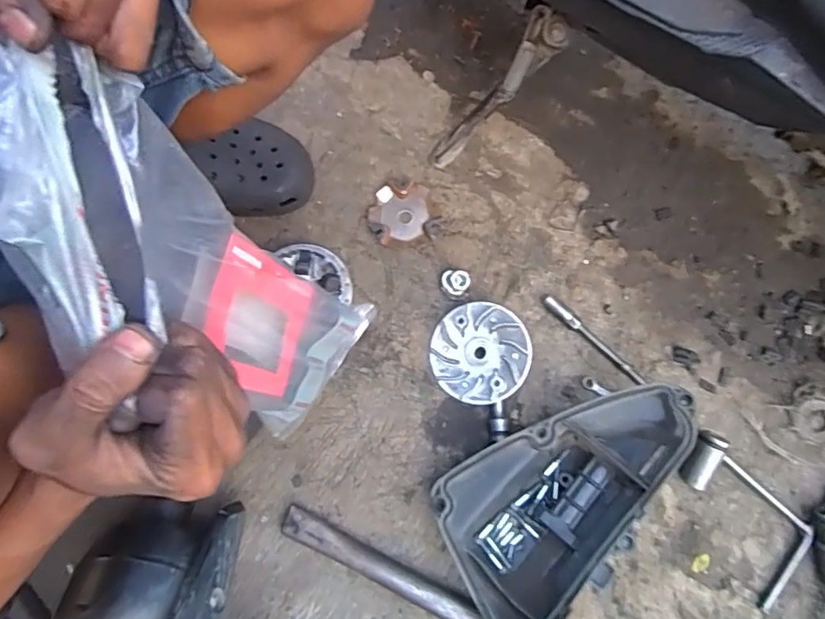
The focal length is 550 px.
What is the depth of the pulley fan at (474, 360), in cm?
60.6
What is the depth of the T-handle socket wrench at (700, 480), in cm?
56.9
